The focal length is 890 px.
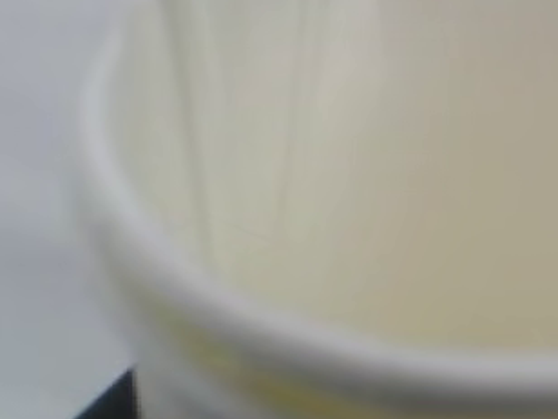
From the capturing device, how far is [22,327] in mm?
245

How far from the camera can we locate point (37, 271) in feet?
0.870

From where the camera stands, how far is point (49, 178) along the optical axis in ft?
1.002

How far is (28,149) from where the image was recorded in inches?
12.57

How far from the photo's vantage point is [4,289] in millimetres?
258

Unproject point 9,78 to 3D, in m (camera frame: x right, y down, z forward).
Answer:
(-0.104, -0.051, 0.363)

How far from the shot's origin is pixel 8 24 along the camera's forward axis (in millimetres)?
405

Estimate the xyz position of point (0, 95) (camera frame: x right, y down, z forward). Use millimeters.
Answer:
(-104, -44, 351)

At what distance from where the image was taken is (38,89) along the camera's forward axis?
35.7cm

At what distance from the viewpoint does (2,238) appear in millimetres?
277

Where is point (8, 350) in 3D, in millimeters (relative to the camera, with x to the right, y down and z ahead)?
(-67, 35, 238)

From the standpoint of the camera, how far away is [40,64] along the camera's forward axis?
1.235 ft
